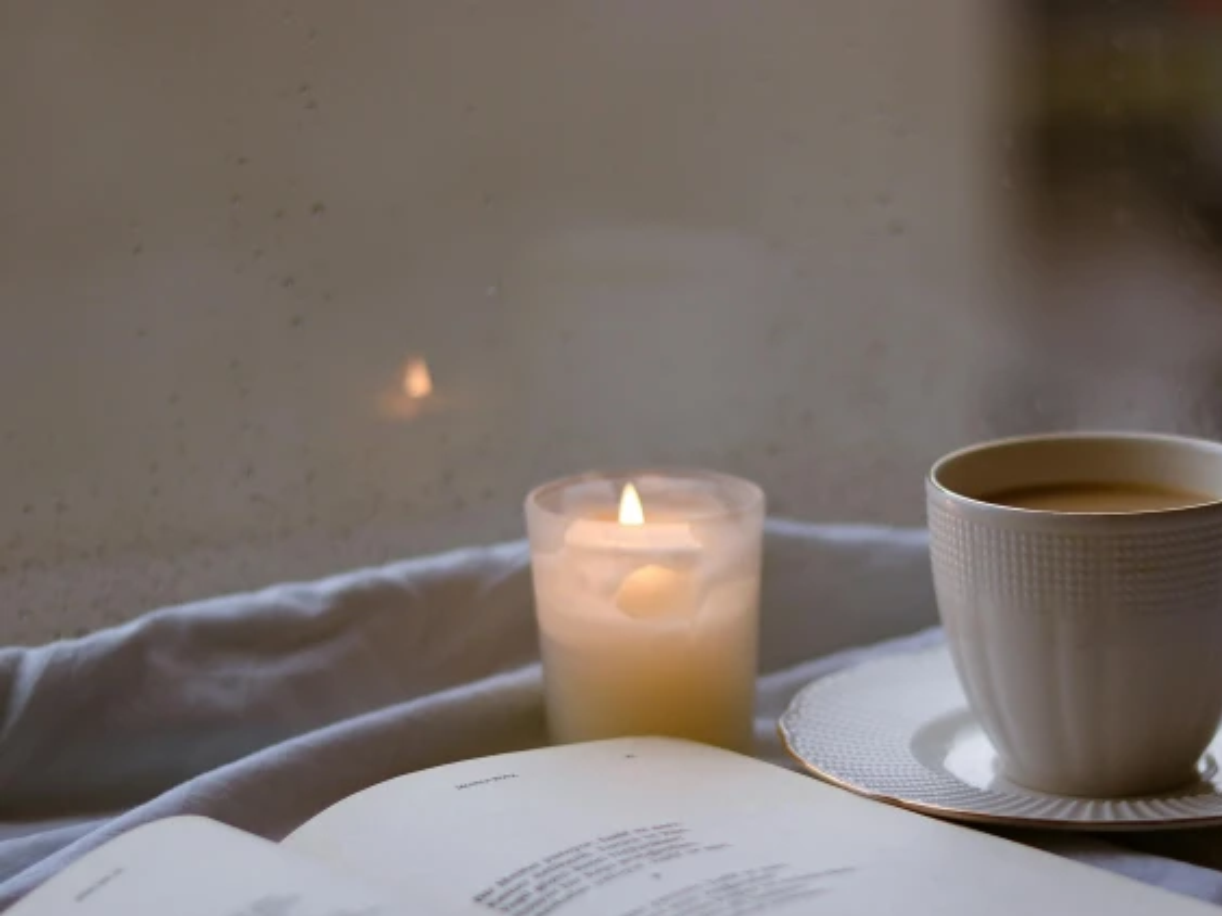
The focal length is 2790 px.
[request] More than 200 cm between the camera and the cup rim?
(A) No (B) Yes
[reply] A
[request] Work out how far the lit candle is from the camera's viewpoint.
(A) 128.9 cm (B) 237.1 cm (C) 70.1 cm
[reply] C
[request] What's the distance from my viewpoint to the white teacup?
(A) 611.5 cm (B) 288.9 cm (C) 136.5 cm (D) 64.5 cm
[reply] D
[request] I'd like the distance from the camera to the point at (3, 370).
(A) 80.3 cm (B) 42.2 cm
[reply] A
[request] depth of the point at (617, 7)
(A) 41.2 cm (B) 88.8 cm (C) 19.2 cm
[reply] B
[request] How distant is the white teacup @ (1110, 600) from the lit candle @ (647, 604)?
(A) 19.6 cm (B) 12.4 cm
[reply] B
